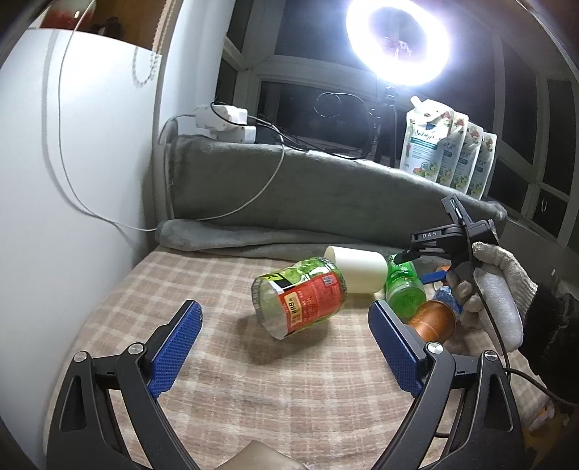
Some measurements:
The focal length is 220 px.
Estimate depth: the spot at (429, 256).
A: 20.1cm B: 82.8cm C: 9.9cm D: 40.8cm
D: 40.8cm

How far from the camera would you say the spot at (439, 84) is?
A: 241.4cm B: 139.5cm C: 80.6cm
C: 80.6cm

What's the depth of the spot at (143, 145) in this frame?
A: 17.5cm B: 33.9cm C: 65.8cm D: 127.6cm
B: 33.9cm

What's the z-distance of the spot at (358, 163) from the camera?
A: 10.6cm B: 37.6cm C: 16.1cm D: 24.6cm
B: 37.6cm

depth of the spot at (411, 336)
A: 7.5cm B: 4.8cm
A: 7.5cm

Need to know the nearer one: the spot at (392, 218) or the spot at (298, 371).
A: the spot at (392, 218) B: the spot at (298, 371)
B: the spot at (298, 371)

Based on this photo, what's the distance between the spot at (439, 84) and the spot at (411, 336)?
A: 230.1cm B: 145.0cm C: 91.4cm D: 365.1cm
B: 145.0cm

